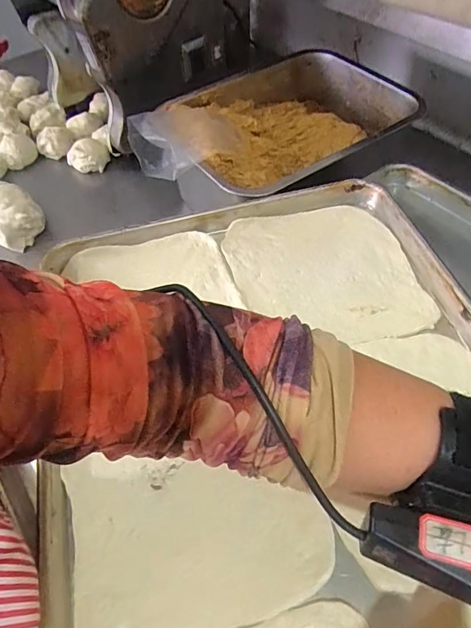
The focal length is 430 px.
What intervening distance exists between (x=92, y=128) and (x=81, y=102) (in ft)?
0.530

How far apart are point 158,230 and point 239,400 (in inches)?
12.56

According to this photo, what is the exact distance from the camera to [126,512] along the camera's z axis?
1.108 feet

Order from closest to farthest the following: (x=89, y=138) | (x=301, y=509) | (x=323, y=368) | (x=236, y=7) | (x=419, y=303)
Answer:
1. (x=323, y=368)
2. (x=301, y=509)
3. (x=419, y=303)
4. (x=89, y=138)
5. (x=236, y=7)

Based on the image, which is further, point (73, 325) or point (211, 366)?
point (211, 366)

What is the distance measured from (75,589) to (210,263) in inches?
12.63

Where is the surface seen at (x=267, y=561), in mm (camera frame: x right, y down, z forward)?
(23, 181, 312)

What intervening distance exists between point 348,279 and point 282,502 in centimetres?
24.1

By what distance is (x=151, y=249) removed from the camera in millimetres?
501

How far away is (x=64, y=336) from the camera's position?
0.190 m

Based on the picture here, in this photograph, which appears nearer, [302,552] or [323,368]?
[323,368]

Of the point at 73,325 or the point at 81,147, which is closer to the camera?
the point at 73,325

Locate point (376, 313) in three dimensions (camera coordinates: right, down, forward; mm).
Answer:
(144, 0, 437)

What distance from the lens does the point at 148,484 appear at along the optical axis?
348 mm

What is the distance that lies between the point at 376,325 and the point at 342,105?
0.527 meters

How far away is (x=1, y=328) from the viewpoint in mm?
175

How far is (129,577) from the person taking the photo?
310mm

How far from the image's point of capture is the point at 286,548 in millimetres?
316

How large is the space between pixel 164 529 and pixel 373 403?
204 millimetres

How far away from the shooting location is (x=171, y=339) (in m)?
0.221

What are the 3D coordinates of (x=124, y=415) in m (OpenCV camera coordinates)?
(-0.054, 0.050, 0.210)

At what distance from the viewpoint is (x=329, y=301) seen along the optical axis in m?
0.448

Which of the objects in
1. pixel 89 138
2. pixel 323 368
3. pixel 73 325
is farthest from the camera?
pixel 89 138
